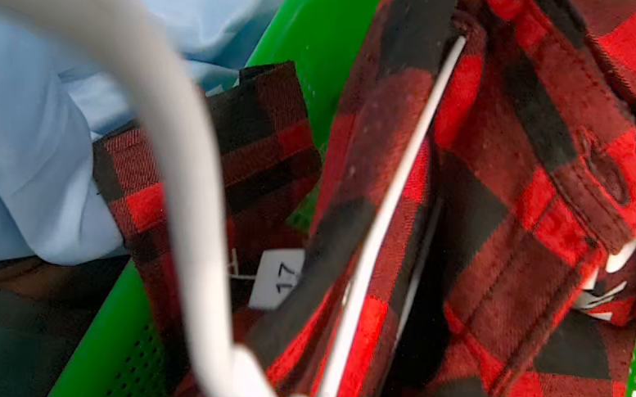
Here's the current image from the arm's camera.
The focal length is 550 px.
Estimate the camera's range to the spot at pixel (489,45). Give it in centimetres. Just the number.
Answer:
16.8
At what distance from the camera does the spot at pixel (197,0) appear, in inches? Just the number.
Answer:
11.3
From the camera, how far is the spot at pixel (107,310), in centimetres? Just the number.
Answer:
23.0
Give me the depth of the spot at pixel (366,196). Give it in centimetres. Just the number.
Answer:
11.6
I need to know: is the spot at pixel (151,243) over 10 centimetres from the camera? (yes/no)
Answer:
yes
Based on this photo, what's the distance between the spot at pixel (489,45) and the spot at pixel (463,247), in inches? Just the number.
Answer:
2.3
